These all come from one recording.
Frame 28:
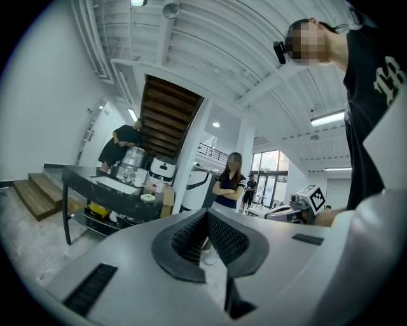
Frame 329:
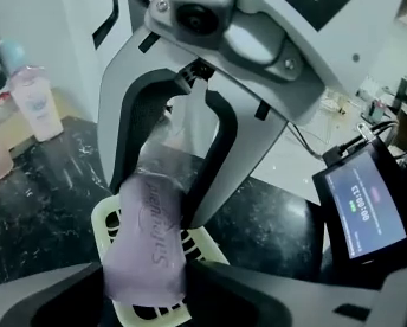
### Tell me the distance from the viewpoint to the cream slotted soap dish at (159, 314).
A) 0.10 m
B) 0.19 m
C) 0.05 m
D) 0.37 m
A

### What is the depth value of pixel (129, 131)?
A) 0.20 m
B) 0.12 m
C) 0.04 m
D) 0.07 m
B

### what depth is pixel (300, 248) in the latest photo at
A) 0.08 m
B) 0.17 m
B

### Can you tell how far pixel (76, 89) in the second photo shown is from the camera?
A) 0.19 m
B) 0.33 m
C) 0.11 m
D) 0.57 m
D

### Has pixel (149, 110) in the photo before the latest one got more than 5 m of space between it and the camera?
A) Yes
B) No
B

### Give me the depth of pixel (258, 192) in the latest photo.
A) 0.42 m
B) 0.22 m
B

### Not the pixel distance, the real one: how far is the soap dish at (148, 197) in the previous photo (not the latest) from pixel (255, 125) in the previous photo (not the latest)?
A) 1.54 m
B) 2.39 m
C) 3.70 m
B

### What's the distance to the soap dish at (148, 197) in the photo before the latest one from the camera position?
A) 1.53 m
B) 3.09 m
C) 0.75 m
C

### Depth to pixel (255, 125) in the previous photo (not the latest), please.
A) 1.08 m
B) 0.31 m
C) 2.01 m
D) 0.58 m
C

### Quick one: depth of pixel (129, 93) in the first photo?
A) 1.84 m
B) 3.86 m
A

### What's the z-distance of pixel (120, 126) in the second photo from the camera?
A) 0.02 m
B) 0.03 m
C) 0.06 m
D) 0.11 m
D

